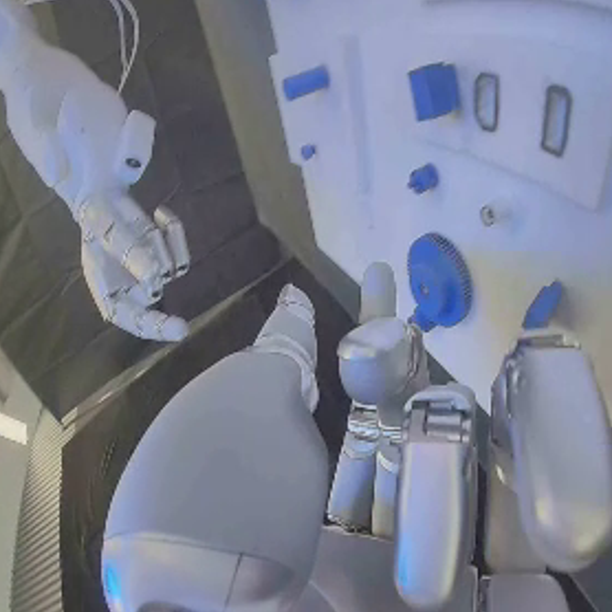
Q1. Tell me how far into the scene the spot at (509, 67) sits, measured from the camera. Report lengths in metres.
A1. 0.101 m

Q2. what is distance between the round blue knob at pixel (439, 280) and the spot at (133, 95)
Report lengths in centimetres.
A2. 108.7 cm

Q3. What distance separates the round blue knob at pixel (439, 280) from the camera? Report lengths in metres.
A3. 0.204 m

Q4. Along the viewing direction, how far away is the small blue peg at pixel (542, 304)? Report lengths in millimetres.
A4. 123 mm

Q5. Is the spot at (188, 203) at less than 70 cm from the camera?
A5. No

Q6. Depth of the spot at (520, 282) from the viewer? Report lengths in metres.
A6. 0.152 m

